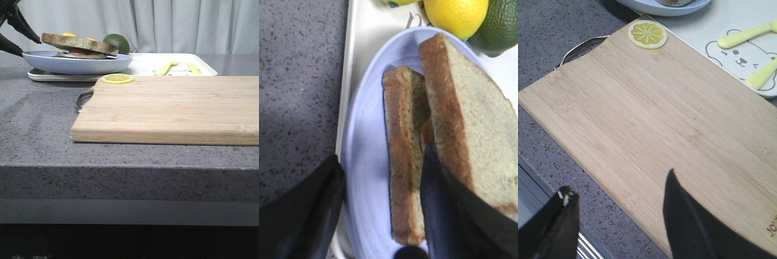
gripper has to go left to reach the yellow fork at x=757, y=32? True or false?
false
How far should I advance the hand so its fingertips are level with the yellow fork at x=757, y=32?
0.377 m
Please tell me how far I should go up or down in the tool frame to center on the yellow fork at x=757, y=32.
0.057 m up
